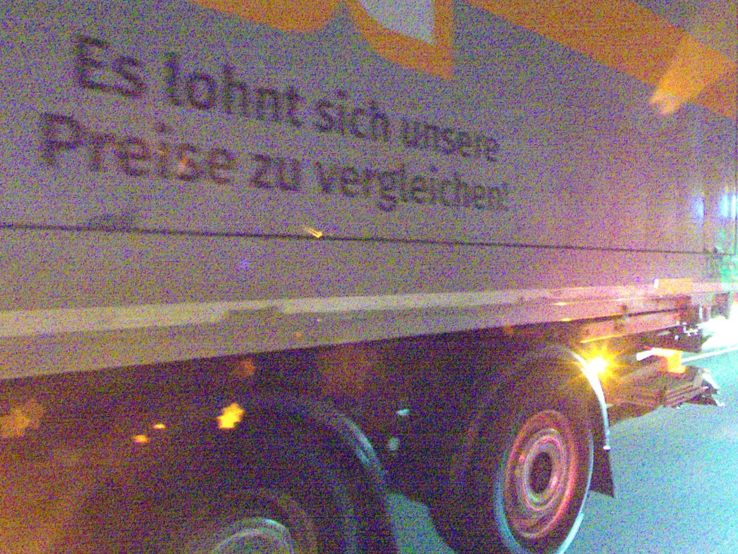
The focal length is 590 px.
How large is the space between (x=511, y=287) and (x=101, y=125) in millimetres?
1625

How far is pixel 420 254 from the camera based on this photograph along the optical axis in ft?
7.26

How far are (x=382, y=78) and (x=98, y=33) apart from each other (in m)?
0.84

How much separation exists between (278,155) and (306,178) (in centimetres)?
12

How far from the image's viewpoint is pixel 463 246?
7.73 feet

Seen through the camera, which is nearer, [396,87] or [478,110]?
[396,87]

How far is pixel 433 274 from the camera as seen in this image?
7.37ft

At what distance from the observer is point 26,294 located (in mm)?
1432

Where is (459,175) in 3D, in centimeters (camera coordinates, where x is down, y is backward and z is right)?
(-37, -221, 34)

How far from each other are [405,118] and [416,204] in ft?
0.97

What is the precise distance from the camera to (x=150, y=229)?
1479 millimetres

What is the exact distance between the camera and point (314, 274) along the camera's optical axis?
1799 millimetres

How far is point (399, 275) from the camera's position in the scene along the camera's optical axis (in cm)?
203

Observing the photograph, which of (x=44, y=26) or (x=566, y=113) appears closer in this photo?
(x=44, y=26)

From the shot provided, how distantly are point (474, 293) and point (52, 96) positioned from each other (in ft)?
5.25

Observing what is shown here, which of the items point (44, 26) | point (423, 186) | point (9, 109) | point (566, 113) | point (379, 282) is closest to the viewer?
point (9, 109)

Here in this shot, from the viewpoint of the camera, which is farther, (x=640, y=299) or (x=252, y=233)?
(x=640, y=299)

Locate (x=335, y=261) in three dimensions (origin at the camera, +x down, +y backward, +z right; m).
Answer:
(-0.05, -1.84, -0.10)

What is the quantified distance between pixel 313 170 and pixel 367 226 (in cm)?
25

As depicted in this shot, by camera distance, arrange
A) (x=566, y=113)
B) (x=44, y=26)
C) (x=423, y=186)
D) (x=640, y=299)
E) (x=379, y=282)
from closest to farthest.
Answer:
(x=44, y=26) → (x=379, y=282) → (x=423, y=186) → (x=566, y=113) → (x=640, y=299)

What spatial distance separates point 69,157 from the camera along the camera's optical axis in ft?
4.76

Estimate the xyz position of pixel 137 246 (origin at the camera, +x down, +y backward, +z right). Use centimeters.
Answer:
(-7, -146, -56)

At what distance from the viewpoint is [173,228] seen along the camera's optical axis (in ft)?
5.09
